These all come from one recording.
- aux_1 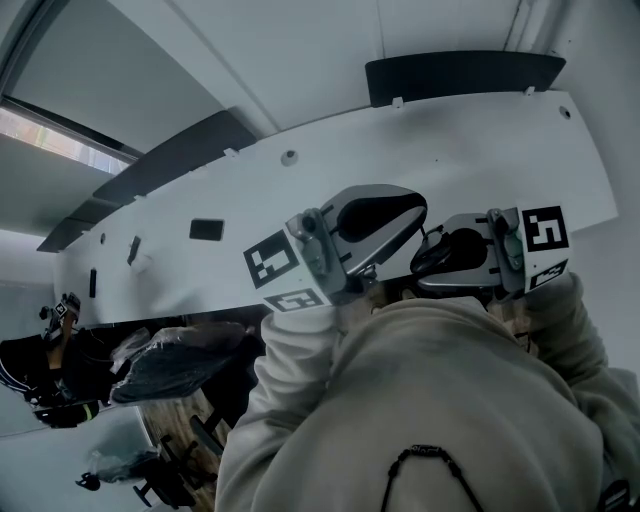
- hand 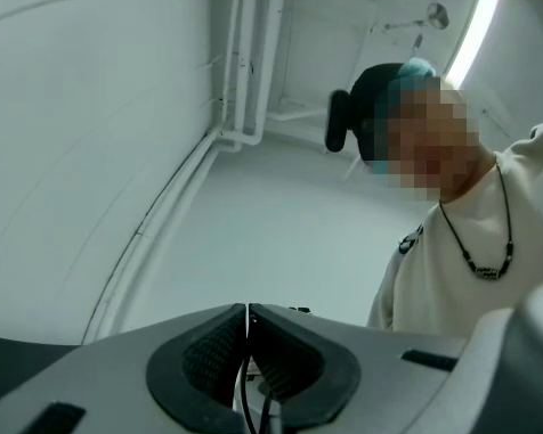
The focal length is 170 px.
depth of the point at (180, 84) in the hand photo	84.1 cm
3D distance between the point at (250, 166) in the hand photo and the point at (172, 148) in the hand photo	86.8 cm
